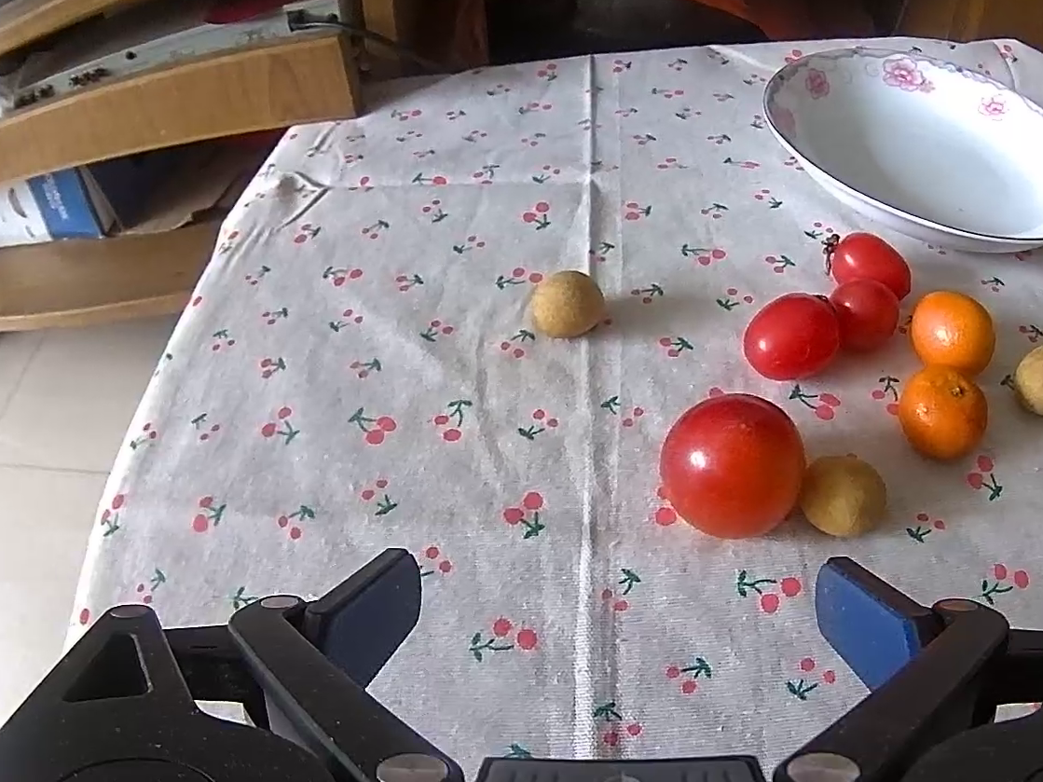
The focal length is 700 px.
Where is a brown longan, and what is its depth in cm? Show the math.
Location: (844, 494)
Endpoints: (843, 455), (843, 537)
Size in pixels = 537 − 455 = 82 px
True size ≈ 2.5 cm
Depth = focal length × true size / size in pixels = 700 × 2.5 / 82 = 21.3 cm
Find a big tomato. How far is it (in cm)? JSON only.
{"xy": [732, 466], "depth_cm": 19.0}
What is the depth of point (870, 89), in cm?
36.1
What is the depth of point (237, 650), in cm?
8.3
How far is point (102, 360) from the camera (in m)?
0.611
